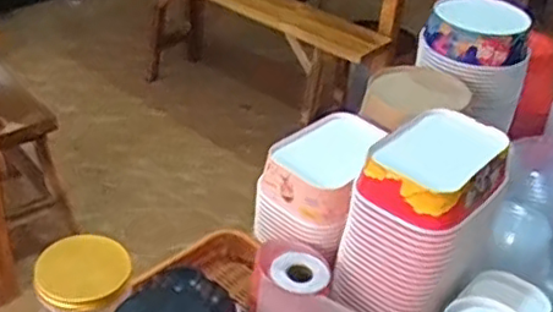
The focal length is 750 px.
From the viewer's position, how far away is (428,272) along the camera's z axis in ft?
2.48

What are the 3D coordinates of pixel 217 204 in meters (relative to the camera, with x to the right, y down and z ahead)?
(-0.164, 0.135, 2.055)

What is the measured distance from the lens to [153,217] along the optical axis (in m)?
2.02

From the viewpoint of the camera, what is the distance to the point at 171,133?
86.41 inches

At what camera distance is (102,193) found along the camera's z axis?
2.02m

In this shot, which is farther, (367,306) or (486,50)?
(486,50)

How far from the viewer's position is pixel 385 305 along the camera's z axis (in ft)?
2.59

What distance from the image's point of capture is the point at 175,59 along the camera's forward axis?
254.5 cm

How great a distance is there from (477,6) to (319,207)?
0.36 metres

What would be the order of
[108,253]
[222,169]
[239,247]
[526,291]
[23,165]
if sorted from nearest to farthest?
[108,253] → [526,291] → [239,247] → [23,165] → [222,169]

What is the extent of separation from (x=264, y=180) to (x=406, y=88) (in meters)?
0.22

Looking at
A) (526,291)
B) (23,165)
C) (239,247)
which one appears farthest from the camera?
(23,165)

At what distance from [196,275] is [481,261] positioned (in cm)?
34.4

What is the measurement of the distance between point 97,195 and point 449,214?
1.46m

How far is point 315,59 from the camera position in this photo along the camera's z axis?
1.98 m

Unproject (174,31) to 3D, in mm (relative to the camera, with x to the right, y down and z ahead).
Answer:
(-337, -412, 2440)

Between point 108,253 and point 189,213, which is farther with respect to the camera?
point 189,213

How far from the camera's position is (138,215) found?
201.1cm

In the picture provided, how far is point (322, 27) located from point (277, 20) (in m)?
0.14

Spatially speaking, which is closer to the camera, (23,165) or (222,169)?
(23,165)

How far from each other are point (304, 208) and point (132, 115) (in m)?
1.47

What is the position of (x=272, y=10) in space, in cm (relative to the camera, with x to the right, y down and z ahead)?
(-1.1, -38.3, 195.2)

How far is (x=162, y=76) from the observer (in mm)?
2603
